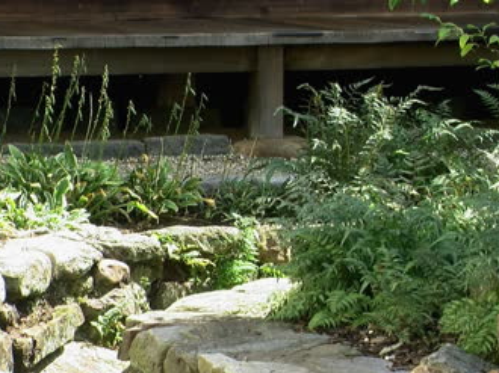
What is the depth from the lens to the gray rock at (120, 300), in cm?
778.5
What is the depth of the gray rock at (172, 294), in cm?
813.3
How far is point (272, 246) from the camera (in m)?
8.266
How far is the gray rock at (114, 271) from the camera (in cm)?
774.2
